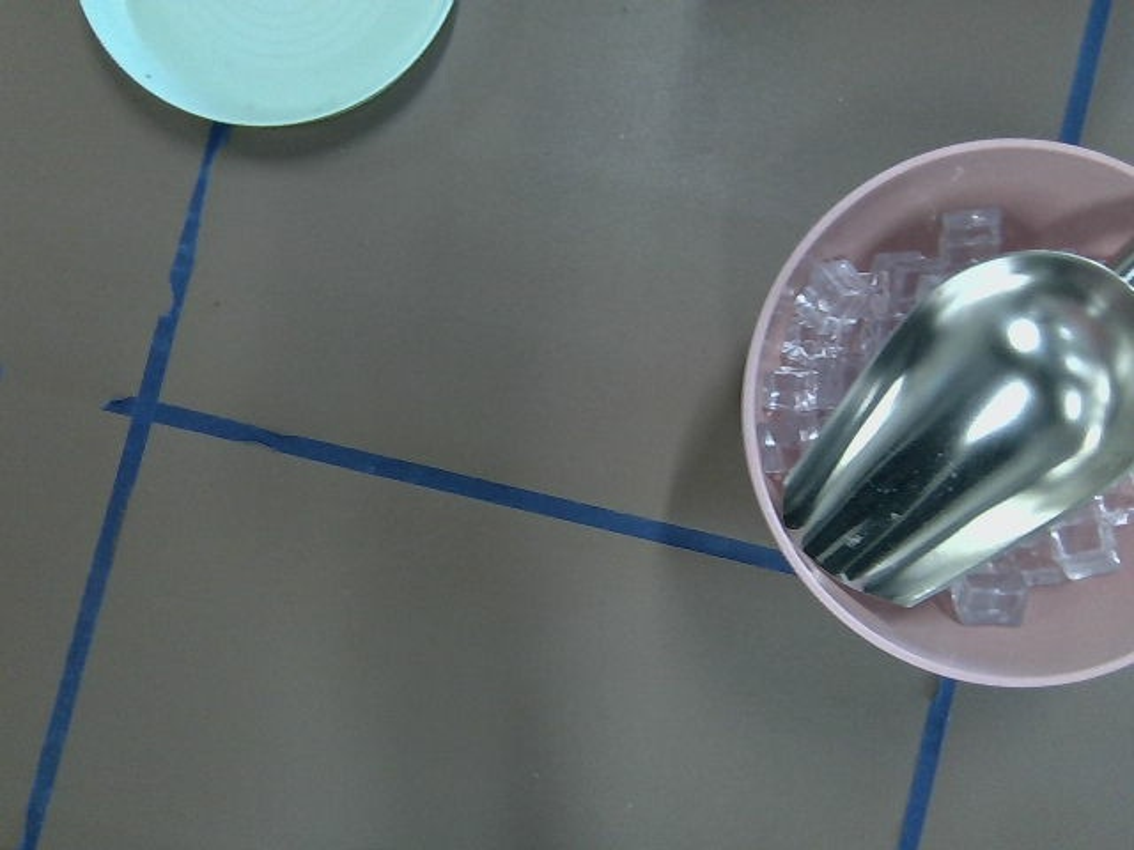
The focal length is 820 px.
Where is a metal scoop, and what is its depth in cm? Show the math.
Pixel: (986, 424)
Opposite edges: (912, 312), (1042, 523)
Span in the image = sqrt((1042 - 912)^2 + (523 - 312)^2) = 248 px
True span: about 9.6 cm
Depth = focal length * true span / span in the image = 820 * 9.6 / 248 = 31.7 cm
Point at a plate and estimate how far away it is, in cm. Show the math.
Pixel: (254, 62)
Opposite edges: (117, 62), (413, 62)
Span in the image = 413 - 117 = 296 px
True span: about 13.8 cm
Depth = focal length * true span / span in the image = 820 * 13.8 / 296 = 38.2 cm
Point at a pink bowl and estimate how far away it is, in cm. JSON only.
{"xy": [1065, 195], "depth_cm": 32.7}
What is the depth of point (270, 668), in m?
0.387
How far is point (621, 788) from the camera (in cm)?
38.5
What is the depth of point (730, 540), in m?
0.389
